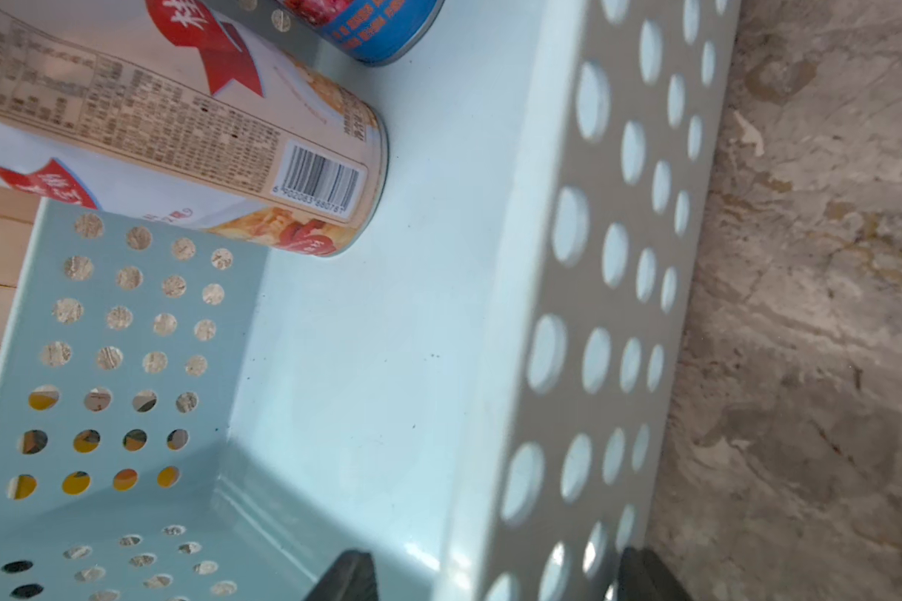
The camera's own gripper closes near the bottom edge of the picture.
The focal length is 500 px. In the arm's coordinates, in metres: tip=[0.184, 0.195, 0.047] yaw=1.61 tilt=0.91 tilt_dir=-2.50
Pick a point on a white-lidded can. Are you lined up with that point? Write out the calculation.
White-lidded can: pixel (58, 81)
Going straight down, the gripper lands at: (506, 575)
Gap right in the image ≈ -0.083 m
Gap up in the image ≈ 0.099 m
Image right, in the arm's axes = (cos(yaw), sin(yaw)) = (cos(1.61), sin(1.61)) = (-0.039, 0.999)
Image up, in the arm's axes = (-sin(yaw), cos(yaw)) = (-0.999, -0.039)
Move = gap right × image right + gap up × image up = -0.083 × (-0.039, 0.999) + 0.099 × (-0.999, -0.039) = (-0.096, -0.087) m
New position = tip + move = (0.184, 0.195) + (-0.096, -0.087) = (0.088, 0.108) m
Distance to move = √((-0.096)² + (-0.087)²) = 0.130 m
Lined up (within 0.02 m)? 0.130 ≥ 0.02, so no
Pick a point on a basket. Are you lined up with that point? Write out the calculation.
Basket: pixel (409, 398)
Going straight down, the gripper lands at: (506, 575)
Gap right in the image ≈ -0.068 m
Gap up in the image ≈ 0.035 m
Image right, in the arm's axes = (cos(yaw), sin(yaw)) = (cos(1.61), sin(1.61)) = (-0.039, 0.999)
Image up, in the arm's axes = (-sin(yaw), cos(yaw)) = (-0.999, -0.039)
Move = gap right × image right + gap up × image up = -0.068 × (-0.039, 0.999) + 0.035 × (-0.999, -0.039) = (-0.032, -0.069) m
New position = tip + move = (0.184, 0.195) + (-0.032, -0.069) = (0.152, 0.126) m
Distance to move = √((-0.032)² + (-0.069)²) = 0.076 m
Lined up (within 0.02 m)? 0.076 ≥ 0.02, so no
